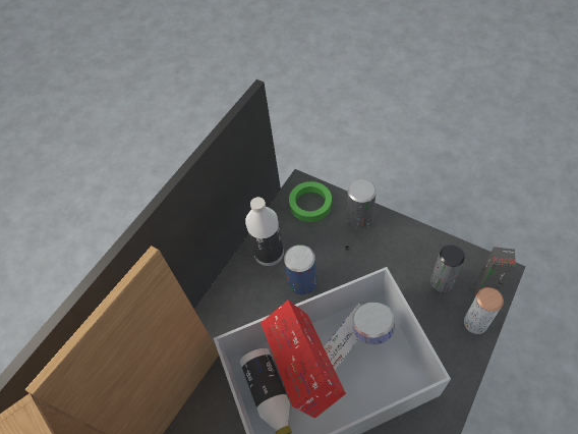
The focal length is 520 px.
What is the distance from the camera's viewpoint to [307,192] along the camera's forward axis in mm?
1345

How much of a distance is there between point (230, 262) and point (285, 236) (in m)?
0.146

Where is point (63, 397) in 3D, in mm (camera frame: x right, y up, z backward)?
(-298, -240, -708)

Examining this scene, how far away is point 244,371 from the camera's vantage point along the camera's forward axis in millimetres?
1051

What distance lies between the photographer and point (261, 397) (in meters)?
1.006

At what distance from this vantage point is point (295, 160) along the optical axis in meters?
2.191

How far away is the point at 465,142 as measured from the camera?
2.177 meters

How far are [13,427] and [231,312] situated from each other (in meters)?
0.581

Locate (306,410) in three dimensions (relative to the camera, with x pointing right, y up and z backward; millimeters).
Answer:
(30, -328, -872)

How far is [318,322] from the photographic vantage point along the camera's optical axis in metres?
1.144

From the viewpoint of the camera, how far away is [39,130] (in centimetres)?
239.1

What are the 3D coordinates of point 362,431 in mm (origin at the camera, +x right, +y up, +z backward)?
(145, -421, -996)

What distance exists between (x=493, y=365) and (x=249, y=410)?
963 millimetres

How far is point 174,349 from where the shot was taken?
92.9 cm

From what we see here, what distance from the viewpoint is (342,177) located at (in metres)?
2.122
